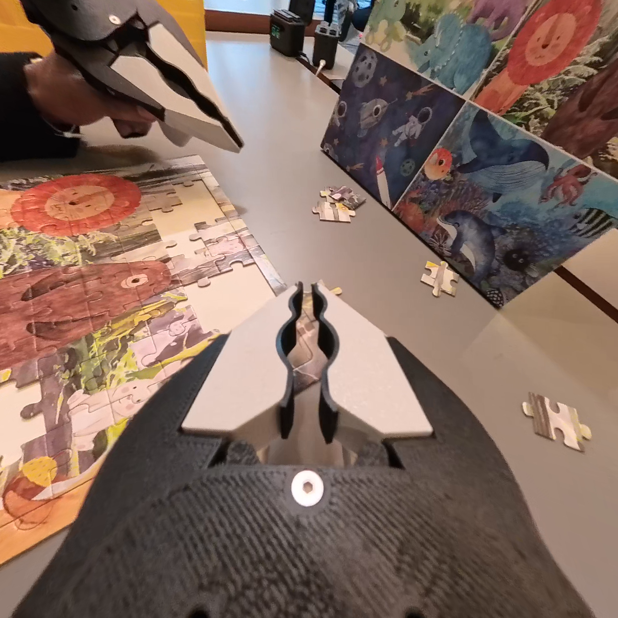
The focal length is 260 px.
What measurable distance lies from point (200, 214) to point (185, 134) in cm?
7.3

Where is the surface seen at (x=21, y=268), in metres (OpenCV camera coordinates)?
(-0.217, -0.031, 0.196)

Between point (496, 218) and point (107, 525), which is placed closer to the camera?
point (107, 525)

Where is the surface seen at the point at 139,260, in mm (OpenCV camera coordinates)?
(-141, -40, 216)

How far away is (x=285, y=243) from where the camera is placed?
25.2cm

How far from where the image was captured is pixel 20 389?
6.01 inches

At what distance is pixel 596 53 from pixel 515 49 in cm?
5.2

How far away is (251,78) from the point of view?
466 mm

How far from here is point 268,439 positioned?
0.072 m

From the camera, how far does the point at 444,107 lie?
24.1 cm

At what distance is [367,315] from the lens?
219 mm

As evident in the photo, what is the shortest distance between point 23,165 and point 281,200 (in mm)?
256

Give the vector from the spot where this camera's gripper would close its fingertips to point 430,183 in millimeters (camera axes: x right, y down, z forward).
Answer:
(123, -113, 111)

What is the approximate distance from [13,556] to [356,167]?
1.323 ft

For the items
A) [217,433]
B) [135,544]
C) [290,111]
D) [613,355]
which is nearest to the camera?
[135,544]

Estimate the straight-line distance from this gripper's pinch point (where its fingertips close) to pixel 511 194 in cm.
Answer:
19.9

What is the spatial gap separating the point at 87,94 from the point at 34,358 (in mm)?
223

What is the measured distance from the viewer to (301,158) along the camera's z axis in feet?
1.123

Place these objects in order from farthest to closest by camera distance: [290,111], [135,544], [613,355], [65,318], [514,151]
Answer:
[290,111] → [613,355] → [514,151] → [65,318] → [135,544]

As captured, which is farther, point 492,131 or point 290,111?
point 290,111

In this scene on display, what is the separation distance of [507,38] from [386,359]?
0.929 feet

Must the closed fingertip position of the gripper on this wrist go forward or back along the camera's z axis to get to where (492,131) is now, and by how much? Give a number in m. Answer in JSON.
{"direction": "forward", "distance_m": 0.066}

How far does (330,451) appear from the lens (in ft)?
0.522

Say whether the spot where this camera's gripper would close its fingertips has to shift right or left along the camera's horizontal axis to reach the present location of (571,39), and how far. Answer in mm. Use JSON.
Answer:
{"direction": "right", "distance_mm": 179}

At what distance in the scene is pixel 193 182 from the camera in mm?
283

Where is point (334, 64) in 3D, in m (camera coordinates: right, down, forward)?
(0.054, -0.520, 0.552)

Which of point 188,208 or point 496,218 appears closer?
point 496,218
